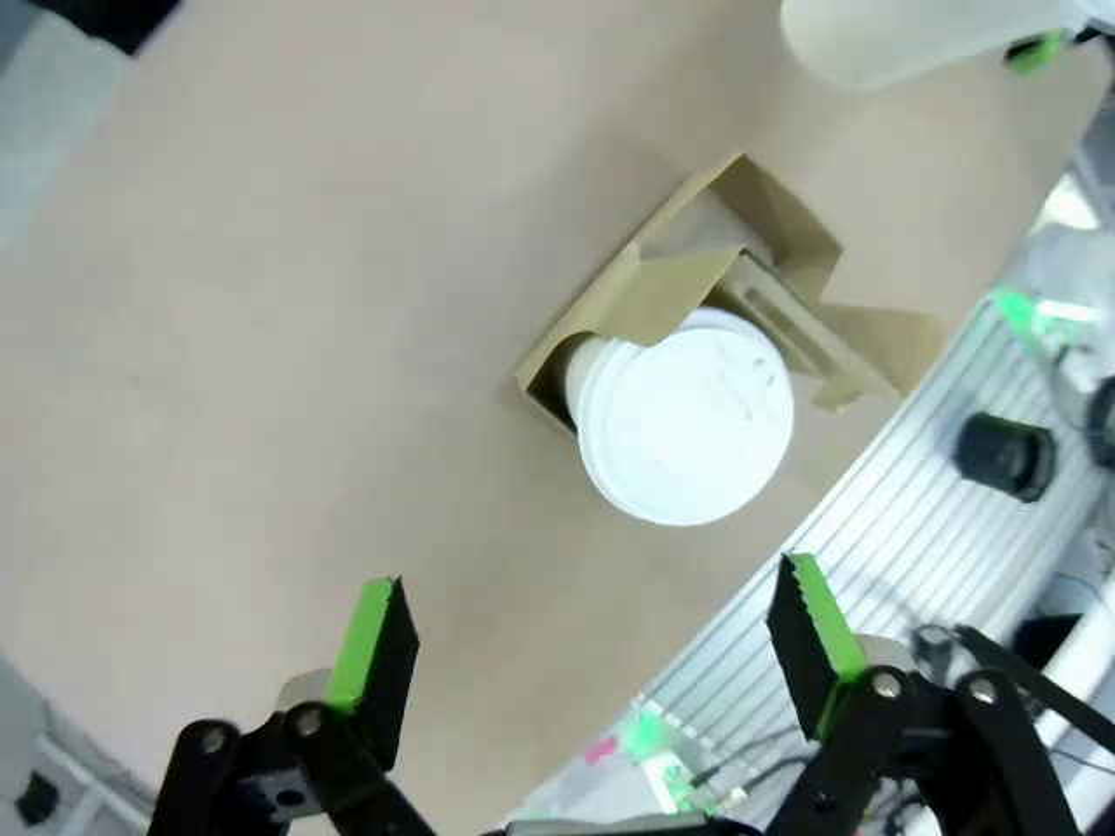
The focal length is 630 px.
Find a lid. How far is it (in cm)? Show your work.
Pixel: (687, 417)
Edges: (587, 469), (788, 382)
Apparent size = √((788 − 587)² + (469 − 382)²) = 219 px
Physical size ≈ 8.8 cm
Distance from the camera = focal length × physical size ÷ apparent size = 630 × 8.8 ÷ 219 = 25.3 cm
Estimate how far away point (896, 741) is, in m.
0.08
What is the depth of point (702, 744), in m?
0.63
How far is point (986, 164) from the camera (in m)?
0.42
